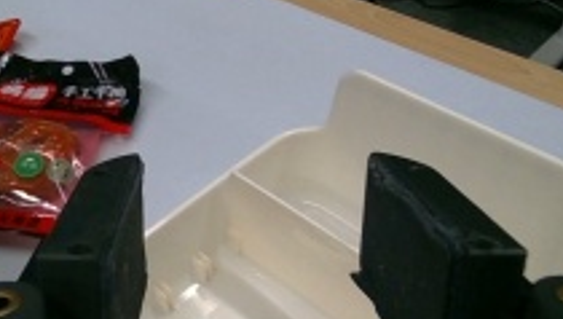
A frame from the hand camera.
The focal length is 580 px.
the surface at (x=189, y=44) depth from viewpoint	45.4 centimetres.
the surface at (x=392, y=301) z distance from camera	9.3 centimetres.
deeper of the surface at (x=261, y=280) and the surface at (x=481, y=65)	The surface at (x=481, y=65).
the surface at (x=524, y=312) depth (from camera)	7.3 centimetres.
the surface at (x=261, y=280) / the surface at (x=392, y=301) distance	20.7 centimetres.
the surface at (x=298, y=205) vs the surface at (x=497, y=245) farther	The surface at (x=298, y=205).
